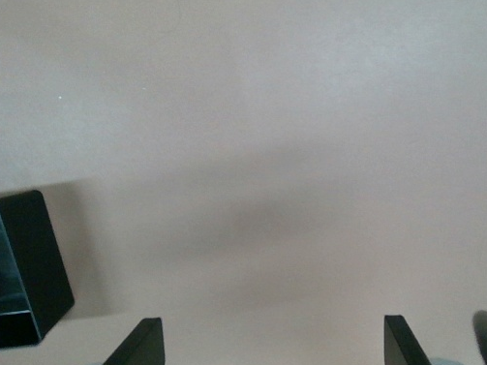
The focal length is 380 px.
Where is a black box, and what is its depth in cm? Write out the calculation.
Location: (28, 288)
Endpoints: (30, 192), (30, 344)
Size in the image = 344 - 192 = 152 px
Physical size ~ 24.2 cm
Distance from the camera = focal length * physical size / size in the image = 380 * 24.2 / 152 = 60.5 cm
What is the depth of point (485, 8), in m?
0.539
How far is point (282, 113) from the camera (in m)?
0.589
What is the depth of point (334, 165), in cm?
60.2
